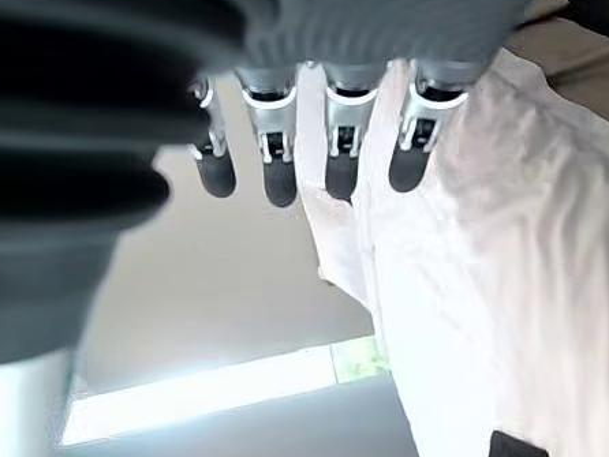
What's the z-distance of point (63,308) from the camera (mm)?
78

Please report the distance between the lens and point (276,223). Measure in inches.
73.3

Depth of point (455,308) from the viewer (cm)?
46.5

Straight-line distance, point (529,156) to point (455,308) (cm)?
19.6

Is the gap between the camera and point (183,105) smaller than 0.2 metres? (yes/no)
yes

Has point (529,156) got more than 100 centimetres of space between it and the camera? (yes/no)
no

